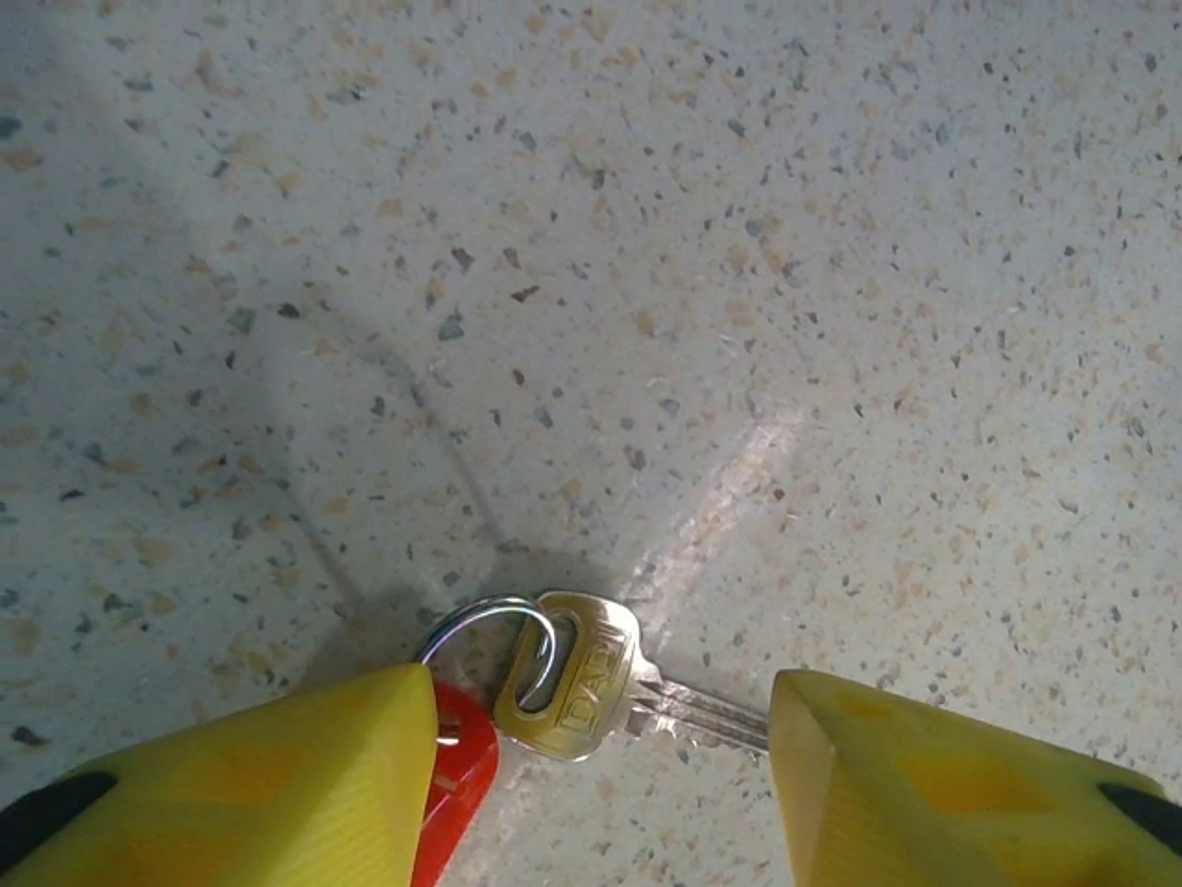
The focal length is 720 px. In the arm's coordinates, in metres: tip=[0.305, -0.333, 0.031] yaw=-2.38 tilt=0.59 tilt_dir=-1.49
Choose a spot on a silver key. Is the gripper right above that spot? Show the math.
Silver key: pixel (573, 675)
Where the gripper would land: (561, 669)
Offset right in the image: about 0.002 m
Offset up in the image: about -0.002 m
Image right, in the arm's axes = (cos(yaw), sin(yaw)) = (cos(-2.38), sin(-2.38)) = (-0.724, -0.690)
Image up, in the arm's axes = (-sin(yaw), cos(yaw)) = (0.690, -0.724)
Move = offset right * image right + offset up * image up = 0.002 * (-0.724, -0.690) + (-0.002) * (0.690, -0.724) = (-0.003, 0.000) m
Target = tip + move = (0.305, -0.333) + (-0.003, 0.000) = (0.302, -0.333) m
Length of the move = sqrt((-0.003)^2 + 0.000^2) = 0.003 m
Lined up (within 0.02 m)? 0.003 < 0.02, so yes
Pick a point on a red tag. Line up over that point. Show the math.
Red tag: pixel (458, 777)
Where the gripper would land: (561, 669)
Offset right in the image: about -0.016 m
Offset up in the image: about -0.014 m
Image right, in the arm's axes = (cos(yaw), sin(yaw)) = (cos(-2.38), sin(-2.38)) = (-0.724, -0.690)
Image up, in the arm's axes = (-sin(yaw), cos(yaw)) = (0.690, -0.724)
Move = offset right * image right + offset up * image up = -0.016 * (-0.724, -0.690) + (-0.014) * (0.690, -0.724) = (0.002, 0.021) m
Target = tip + move = (0.305, -0.333) + (0.002, 0.021) = (0.307, -0.312) m
Length of the move = sqrt(0.002^2 + 0.021^2) = 0.021 m
Lined up before moving (within 0.02 m)? 0.021 >= 0.02, so no
